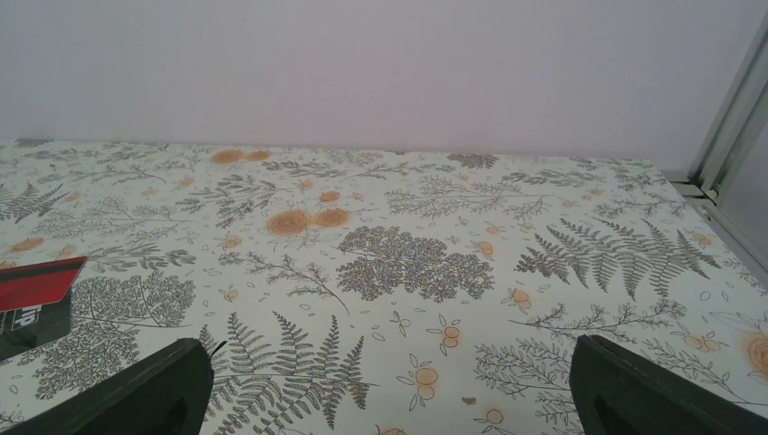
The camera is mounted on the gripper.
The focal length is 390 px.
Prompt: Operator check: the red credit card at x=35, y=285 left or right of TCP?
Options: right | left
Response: left

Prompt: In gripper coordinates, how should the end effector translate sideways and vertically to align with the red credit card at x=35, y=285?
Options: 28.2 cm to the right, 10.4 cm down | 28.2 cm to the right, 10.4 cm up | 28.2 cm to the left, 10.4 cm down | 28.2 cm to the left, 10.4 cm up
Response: 28.2 cm to the left, 10.4 cm down

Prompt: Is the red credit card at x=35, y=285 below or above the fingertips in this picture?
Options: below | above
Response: above

